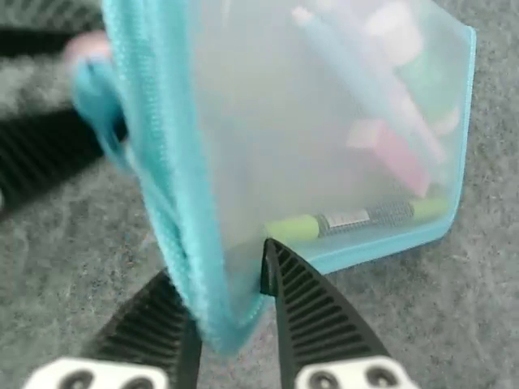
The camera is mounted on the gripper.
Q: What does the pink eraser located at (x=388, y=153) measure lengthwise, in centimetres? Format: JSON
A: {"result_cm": 5.9}
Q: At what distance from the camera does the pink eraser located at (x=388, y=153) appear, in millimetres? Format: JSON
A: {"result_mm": 208}
